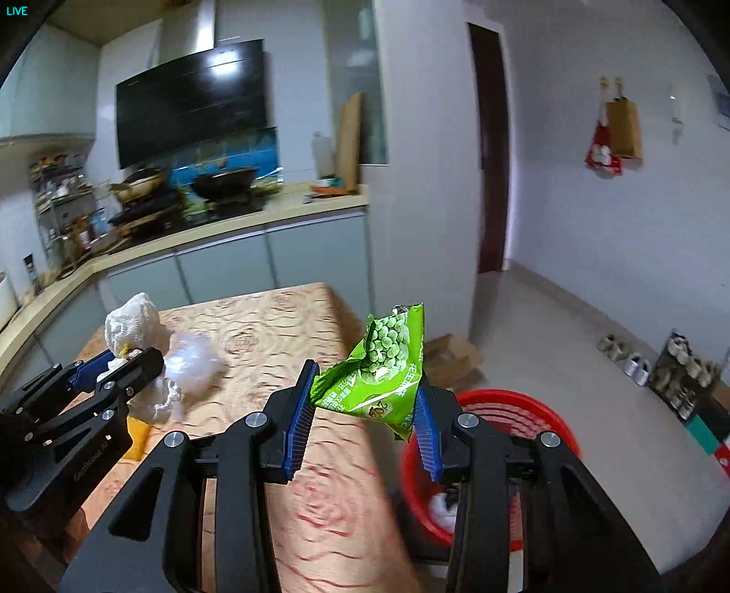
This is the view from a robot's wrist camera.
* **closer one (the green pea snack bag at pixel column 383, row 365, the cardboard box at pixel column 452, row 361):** the green pea snack bag
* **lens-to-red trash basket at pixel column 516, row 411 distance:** 11.8 inches
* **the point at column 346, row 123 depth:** 38.4 inches
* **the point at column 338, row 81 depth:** 41.2 inches
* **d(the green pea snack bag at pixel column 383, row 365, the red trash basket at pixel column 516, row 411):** 11.6 inches
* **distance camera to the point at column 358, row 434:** 10.9 inches
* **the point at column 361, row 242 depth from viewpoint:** 42.9 inches
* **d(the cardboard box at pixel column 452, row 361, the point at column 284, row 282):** 27.4 inches
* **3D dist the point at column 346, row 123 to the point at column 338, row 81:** 13.5 inches
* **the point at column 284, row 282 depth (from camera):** 41.7 inches
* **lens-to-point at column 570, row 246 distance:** 59.1 inches
